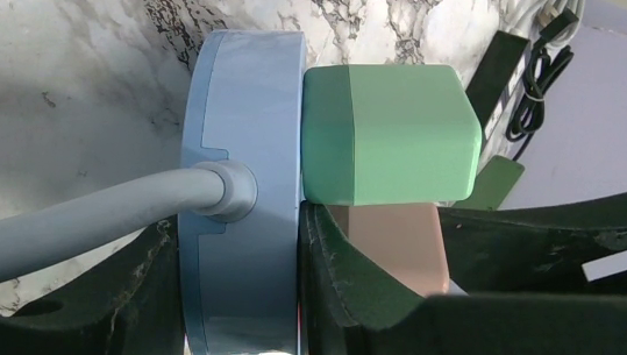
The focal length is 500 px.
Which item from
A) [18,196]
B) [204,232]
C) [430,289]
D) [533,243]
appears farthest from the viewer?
[533,243]

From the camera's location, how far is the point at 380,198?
13.7 centimetres

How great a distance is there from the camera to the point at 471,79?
485 millimetres

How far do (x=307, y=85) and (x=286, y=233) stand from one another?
4.4 centimetres

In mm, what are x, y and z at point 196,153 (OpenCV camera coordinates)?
(-28, -6, 116)

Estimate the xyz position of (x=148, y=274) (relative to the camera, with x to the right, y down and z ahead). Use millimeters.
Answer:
(-29, 17, 88)

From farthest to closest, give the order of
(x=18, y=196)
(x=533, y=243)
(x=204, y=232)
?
(x=533, y=243) → (x=18, y=196) → (x=204, y=232)

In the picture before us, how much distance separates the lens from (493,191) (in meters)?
0.70

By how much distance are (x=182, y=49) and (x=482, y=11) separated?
1.090 ft

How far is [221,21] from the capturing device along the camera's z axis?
6.93 inches

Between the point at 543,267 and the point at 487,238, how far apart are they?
0.111 ft

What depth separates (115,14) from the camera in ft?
0.46

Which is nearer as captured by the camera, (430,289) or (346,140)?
(346,140)

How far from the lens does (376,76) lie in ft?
0.47

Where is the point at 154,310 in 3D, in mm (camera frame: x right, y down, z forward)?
(-29, 24, 90)

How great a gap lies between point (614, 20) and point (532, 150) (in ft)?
0.82

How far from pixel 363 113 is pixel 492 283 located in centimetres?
14.9

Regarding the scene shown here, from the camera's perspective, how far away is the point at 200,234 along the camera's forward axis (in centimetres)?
11.6

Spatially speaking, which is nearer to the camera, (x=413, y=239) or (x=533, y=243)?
(x=413, y=239)

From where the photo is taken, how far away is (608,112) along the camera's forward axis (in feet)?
2.85

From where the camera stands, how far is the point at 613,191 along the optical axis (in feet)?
2.76

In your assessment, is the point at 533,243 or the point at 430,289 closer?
the point at 430,289

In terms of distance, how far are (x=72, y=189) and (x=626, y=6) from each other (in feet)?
1.54
